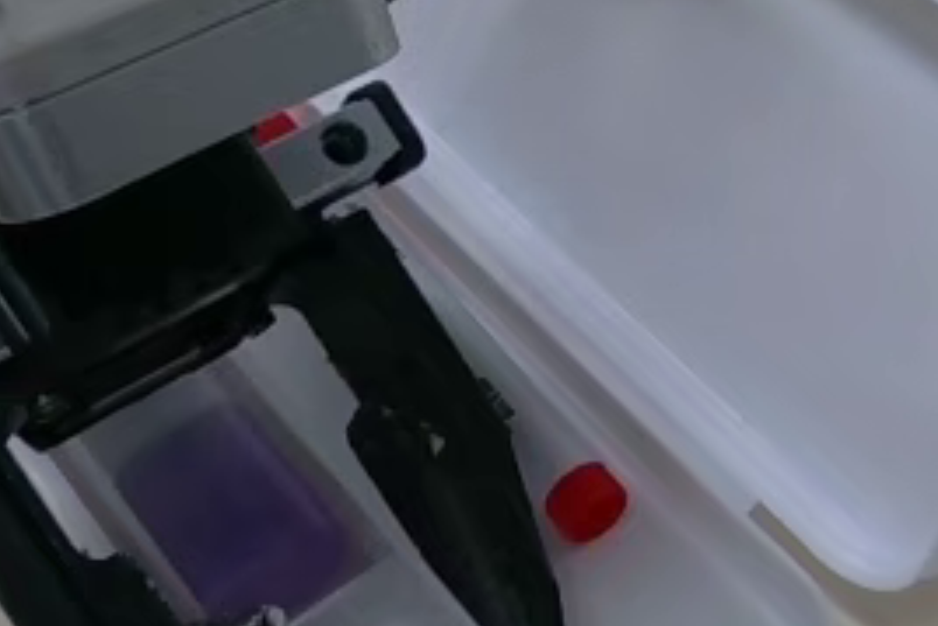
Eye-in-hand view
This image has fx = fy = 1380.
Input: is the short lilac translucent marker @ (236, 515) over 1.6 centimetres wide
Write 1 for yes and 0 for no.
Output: 1
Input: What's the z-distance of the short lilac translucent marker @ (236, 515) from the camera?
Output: The camera is 0.241 metres from the short lilac translucent marker @ (236, 515).
